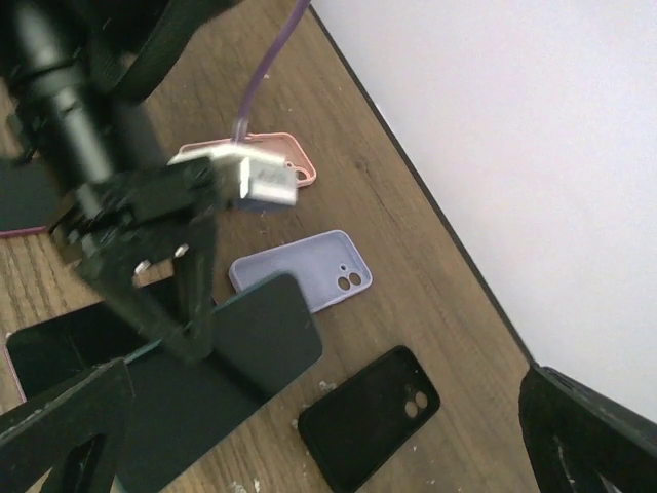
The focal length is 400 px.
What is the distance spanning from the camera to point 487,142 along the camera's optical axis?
1.777 feet

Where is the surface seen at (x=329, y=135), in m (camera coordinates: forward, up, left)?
(0.556, 0.154, -0.003)

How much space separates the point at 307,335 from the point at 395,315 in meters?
0.19

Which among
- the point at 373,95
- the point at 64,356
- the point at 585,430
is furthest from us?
the point at 373,95

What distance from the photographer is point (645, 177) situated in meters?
0.42

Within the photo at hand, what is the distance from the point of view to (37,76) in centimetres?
17.5

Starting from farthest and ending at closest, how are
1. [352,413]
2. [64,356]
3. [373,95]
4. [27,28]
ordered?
1. [373,95]
2. [352,413]
3. [64,356]
4. [27,28]

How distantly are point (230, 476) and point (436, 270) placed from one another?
1.123 feet

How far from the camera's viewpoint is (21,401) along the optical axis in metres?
0.27

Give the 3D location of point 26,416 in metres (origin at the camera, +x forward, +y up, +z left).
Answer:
(0.066, -0.028, 0.050)

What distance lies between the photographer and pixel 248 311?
266 mm

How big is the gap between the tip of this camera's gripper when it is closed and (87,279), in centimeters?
15.1

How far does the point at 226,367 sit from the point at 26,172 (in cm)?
25.1

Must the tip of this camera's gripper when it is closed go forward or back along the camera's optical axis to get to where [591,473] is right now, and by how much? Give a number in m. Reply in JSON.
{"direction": "back", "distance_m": 0.017}

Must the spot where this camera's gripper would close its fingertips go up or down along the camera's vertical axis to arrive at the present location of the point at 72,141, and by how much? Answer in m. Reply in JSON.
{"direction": "up", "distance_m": 0.082}

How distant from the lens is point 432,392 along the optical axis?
0.42 m

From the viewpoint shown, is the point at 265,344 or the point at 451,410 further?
the point at 451,410

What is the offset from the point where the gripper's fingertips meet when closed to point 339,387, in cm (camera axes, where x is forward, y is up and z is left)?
(27.6, -9.7, -1.0)

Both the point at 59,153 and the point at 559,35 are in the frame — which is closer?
the point at 59,153

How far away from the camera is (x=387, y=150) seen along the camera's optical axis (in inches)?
23.76

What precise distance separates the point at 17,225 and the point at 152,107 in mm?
191

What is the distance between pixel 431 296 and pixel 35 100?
433 millimetres

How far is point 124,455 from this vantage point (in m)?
0.21

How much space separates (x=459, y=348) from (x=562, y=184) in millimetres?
234

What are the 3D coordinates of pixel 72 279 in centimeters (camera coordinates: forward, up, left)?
(31.7, -2.7, 20.3)

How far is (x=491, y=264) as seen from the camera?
57.7 centimetres

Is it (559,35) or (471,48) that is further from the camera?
(471,48)
